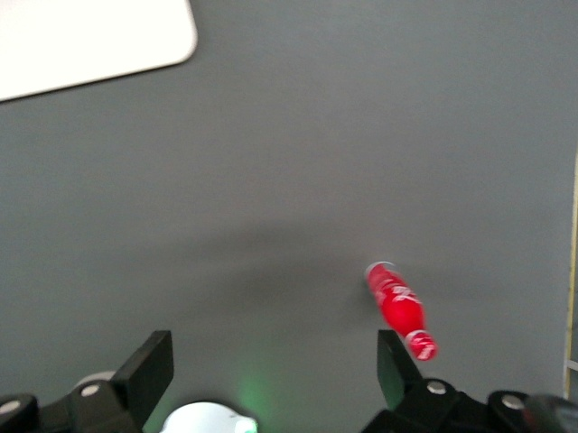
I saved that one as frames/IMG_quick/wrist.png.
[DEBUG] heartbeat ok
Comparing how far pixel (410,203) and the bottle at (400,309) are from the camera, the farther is pixel (410,203).
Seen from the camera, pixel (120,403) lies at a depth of 9 centimeters.
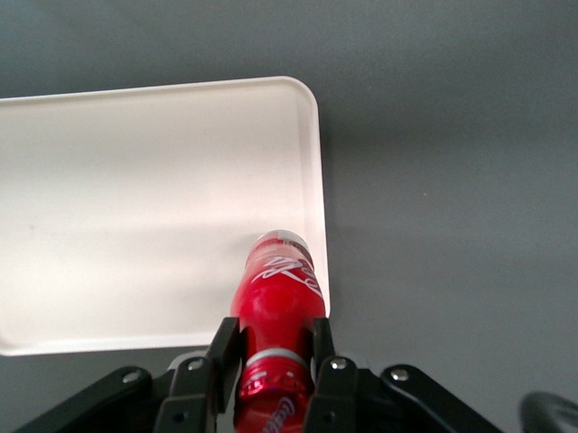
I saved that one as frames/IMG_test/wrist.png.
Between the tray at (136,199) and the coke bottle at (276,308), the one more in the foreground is the coke bottle.
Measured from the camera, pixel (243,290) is 17 centimeters away.
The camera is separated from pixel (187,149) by 35 centimeters.
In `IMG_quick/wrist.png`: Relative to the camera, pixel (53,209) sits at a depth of 50 centimeters.
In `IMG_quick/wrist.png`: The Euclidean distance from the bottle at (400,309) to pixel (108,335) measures 46 centimeters.
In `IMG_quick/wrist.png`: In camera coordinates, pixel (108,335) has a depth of 56 centimeters.
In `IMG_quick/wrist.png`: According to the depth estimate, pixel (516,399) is 9 centimeters from the camera.
